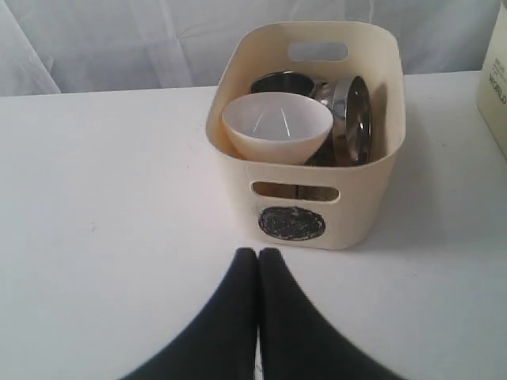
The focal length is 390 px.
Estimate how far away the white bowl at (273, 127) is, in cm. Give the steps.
Actual span ~ 10.3 cm
Edge pixels: (225, 125), (329, 130)
Apparent span = sqrt((329 - 225)**2 + (130 - 125)**2) = 104 px
Distance = focal length * actual span / apparent span = 390 * 10.3 / 104 = 38.6 cm
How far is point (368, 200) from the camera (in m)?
0.355
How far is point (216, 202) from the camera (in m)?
0.488
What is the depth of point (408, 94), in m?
0.603
